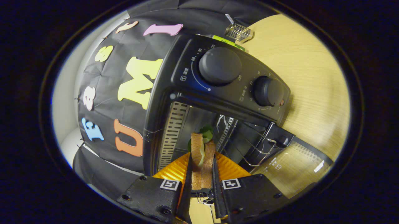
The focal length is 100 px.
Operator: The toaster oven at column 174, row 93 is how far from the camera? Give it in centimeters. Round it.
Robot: 8 cm
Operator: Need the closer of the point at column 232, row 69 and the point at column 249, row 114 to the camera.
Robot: the point at column 232, row 69
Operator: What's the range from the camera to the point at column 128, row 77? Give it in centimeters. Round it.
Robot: 49 cm
